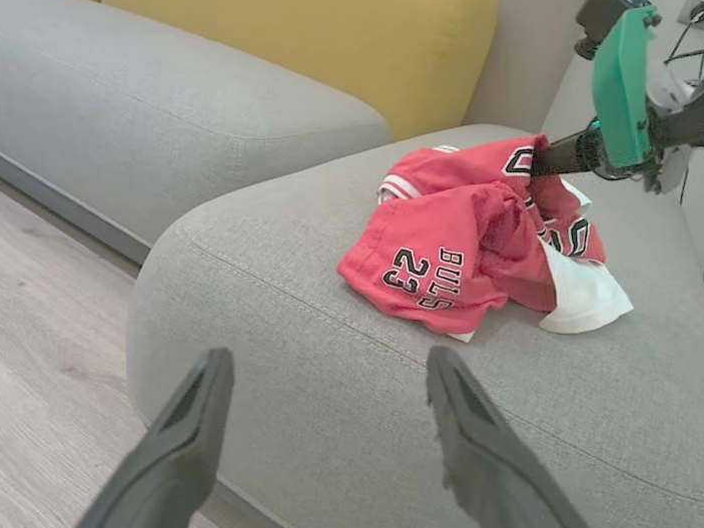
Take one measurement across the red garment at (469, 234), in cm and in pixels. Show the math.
True size ≈ 21.0 cm
Opposite edges: (337, 269), (581, 205)
Size in the image = √((581 − 337)² + (269 − 205)²) = 252 px
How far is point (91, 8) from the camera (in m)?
1.17
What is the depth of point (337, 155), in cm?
90.3
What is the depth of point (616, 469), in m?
0.33
